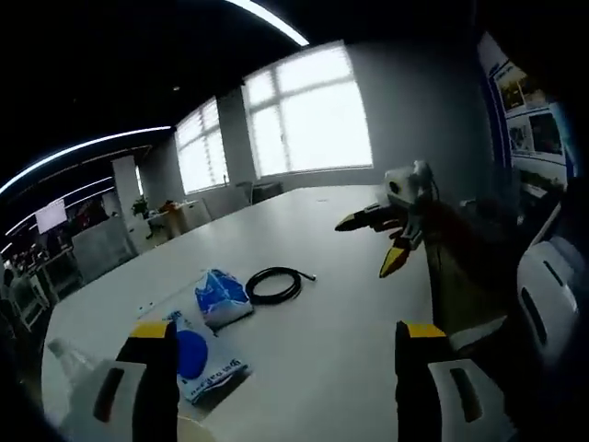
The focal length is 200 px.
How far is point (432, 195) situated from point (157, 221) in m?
4.005

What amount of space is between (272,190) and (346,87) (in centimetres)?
170.4

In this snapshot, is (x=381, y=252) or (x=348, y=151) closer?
(x=381, y=252)

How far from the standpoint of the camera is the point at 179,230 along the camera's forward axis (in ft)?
10.602

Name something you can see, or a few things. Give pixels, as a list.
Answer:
- cable [274, 284]
- white chair [548, 295]

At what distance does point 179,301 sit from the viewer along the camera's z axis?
41.0cm

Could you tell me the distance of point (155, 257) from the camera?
0.741 metres

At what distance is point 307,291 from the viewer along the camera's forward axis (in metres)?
0.401

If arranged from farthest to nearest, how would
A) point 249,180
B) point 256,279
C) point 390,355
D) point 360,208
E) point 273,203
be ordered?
1. point 249,180
2. point 273,203
3. point 360,208
4. point 256,279
5. point 390,355

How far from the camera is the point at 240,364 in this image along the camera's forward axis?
0.223 metres

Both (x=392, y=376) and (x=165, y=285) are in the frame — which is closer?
(x=392, y=376)

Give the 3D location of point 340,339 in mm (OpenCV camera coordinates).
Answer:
(77, 164, 265)

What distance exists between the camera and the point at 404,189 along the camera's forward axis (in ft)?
0.902

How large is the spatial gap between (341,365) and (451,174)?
2.265 meters

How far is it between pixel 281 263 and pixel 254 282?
10.9 centimetres

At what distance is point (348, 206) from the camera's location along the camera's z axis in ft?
3.332

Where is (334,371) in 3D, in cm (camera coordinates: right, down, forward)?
(5.8, 18.6, 21.1)

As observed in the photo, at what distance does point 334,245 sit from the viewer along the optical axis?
0.593 metres
